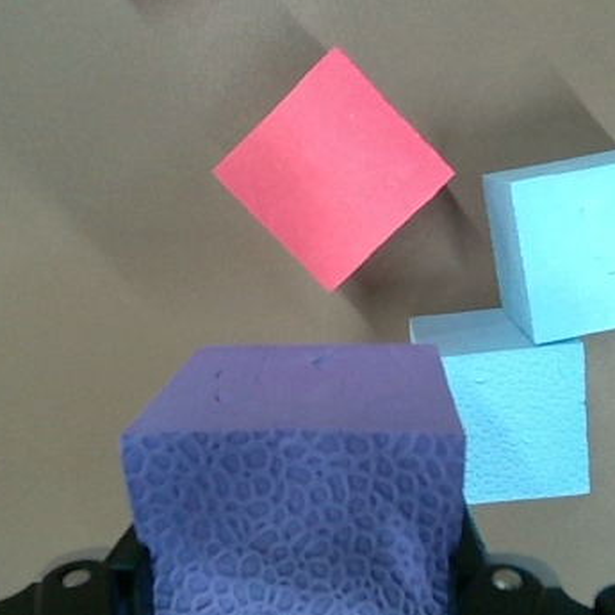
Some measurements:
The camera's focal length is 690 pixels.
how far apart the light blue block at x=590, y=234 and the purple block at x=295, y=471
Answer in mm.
Somewhere around 160 millimetres.
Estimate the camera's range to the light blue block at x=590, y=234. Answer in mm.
About 243 millimetres from the camera.
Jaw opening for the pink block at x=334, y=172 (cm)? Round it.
roughly 6 centimetres
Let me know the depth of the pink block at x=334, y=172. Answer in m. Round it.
Roughly 0.24 metres.
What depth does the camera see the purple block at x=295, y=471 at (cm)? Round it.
Around 12 centimetres.
